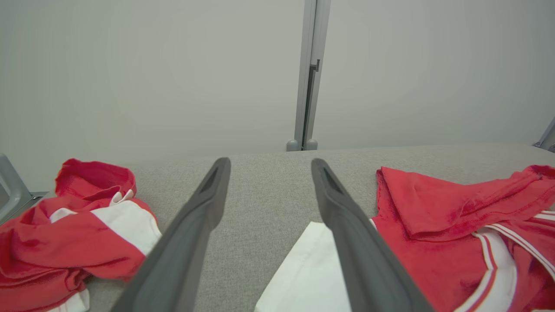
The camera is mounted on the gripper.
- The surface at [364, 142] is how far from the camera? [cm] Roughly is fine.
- 78 centimetres
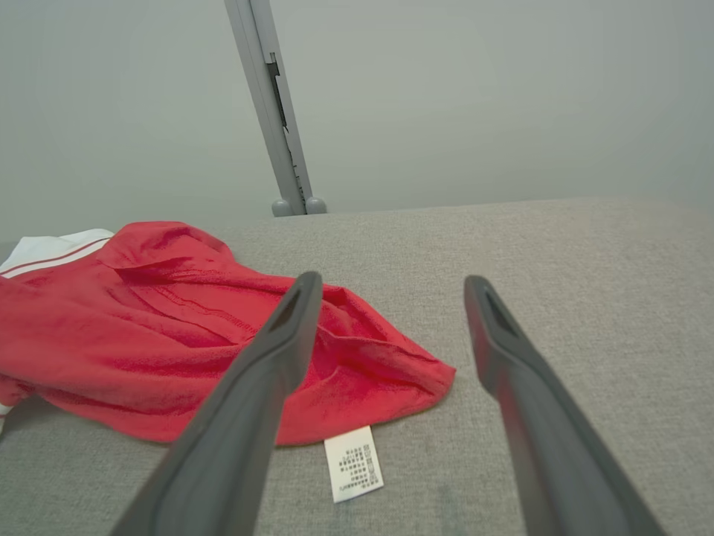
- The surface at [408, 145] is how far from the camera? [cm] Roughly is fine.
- 64 centimetres
